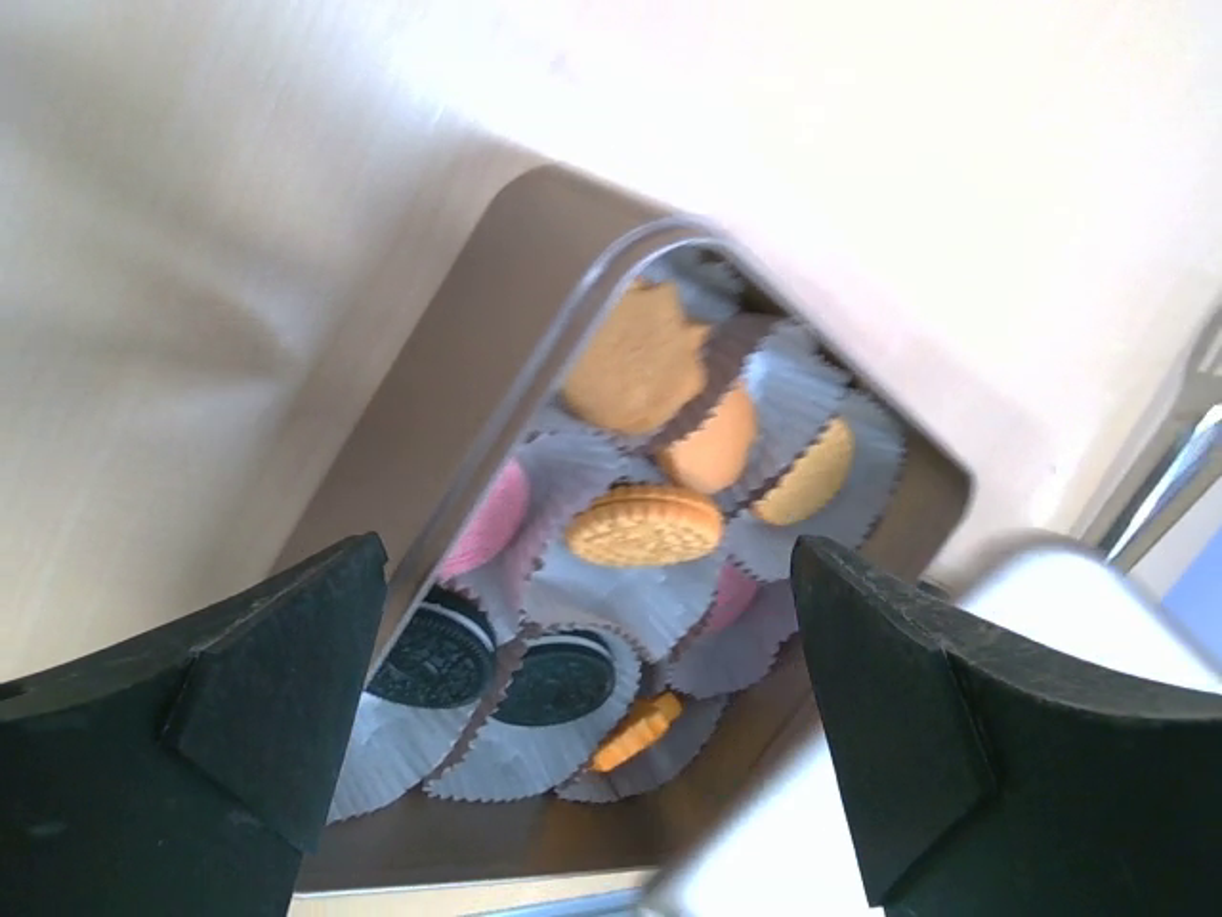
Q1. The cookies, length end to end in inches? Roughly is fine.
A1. 2in

